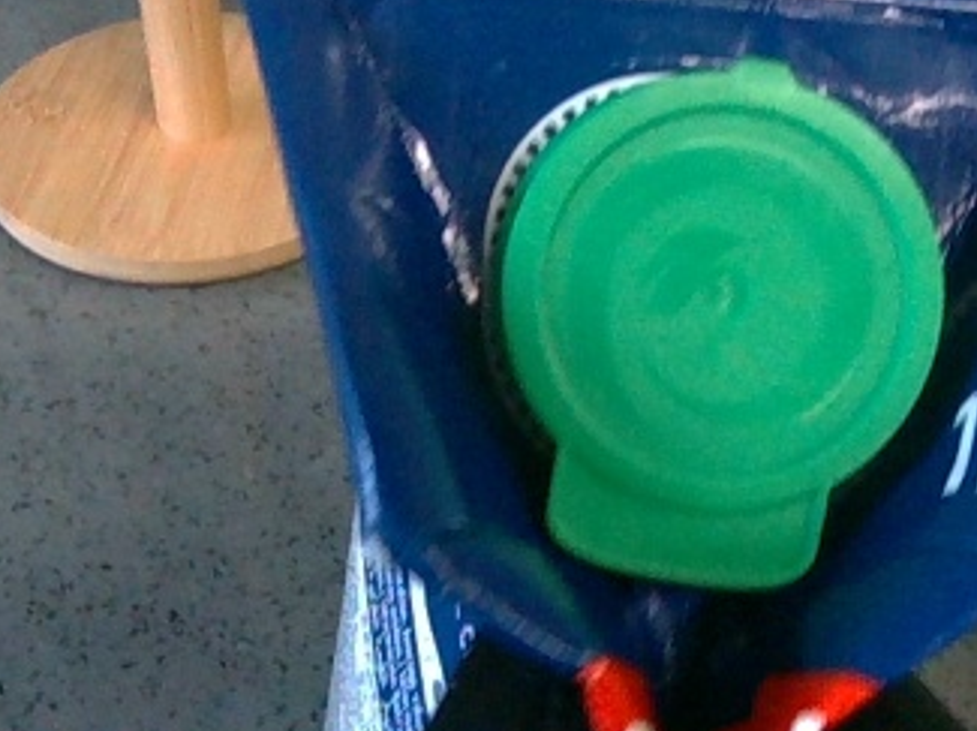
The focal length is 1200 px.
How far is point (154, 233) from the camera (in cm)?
33.0
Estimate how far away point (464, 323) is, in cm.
8.0
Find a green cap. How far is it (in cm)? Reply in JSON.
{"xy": [722, 290], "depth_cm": 7.9}
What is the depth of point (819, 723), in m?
0.069
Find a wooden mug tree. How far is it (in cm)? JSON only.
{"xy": [127, 154], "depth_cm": 35.3}
